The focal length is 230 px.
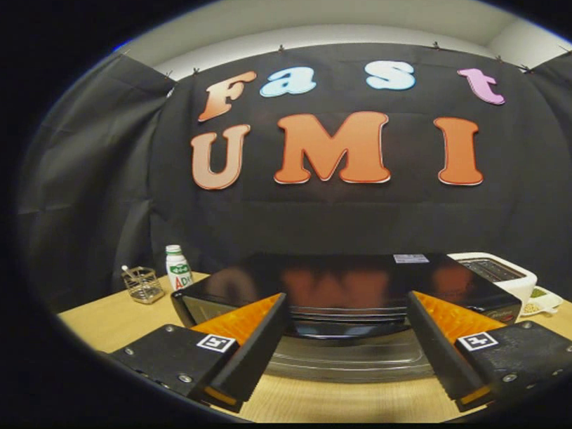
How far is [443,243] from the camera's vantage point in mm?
553

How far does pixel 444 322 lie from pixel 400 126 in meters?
0.66

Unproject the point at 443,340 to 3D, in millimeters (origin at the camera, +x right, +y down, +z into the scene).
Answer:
(62, 65, 64)

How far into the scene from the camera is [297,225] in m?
0.71

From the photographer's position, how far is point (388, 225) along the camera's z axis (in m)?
0.61

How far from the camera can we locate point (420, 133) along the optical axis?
0.55 meters

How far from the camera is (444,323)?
0.265ft

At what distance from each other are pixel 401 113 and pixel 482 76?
1.374 ft

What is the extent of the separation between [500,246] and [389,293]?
642mm

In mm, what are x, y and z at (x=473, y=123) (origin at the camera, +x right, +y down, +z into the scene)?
(559, -341, 469)

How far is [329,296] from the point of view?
219 mm

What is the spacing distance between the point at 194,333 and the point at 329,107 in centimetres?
72.9

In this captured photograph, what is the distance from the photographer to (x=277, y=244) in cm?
74.5

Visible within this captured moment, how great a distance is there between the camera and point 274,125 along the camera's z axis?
709 mm

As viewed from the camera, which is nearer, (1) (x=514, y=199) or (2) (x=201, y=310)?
(2) (x=201, y=310)

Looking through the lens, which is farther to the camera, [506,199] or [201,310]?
[506,199]

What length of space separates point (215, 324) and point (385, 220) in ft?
2.00

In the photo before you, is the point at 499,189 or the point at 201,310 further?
the point at 499,189

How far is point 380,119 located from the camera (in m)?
0.58

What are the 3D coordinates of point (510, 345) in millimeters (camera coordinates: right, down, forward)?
(77, 60, 36)

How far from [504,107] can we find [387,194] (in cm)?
60.3
